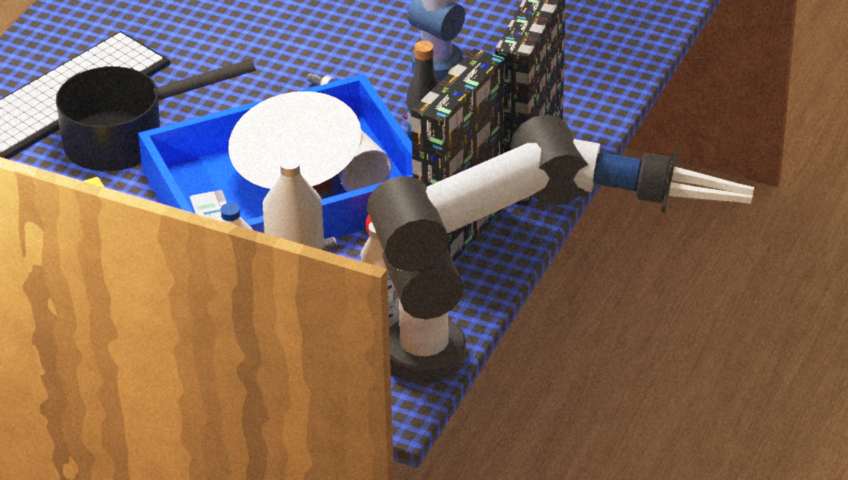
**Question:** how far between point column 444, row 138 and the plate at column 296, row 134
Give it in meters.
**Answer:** around 0.40 m

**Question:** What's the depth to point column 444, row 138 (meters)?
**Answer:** around 3.94 m

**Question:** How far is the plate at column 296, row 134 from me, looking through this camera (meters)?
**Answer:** around 4.27 m

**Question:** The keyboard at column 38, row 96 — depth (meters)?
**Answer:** around 4.46 m

